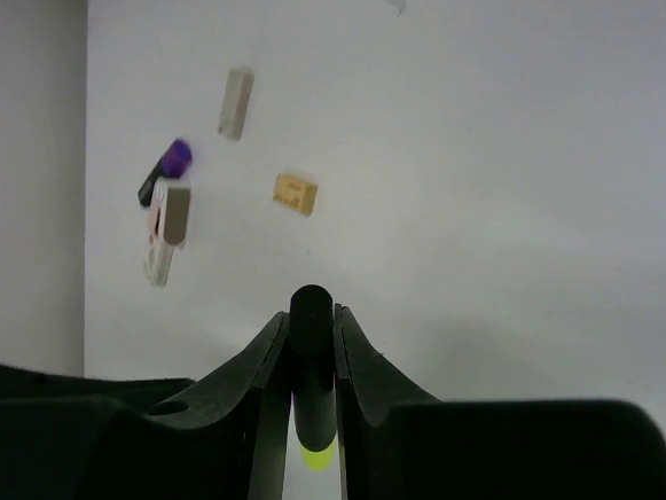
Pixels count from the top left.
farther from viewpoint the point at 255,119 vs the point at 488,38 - The point at 255,119
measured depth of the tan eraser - 32.9 cm
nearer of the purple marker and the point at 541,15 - The point at 541,15
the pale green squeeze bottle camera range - Not found
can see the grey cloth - No
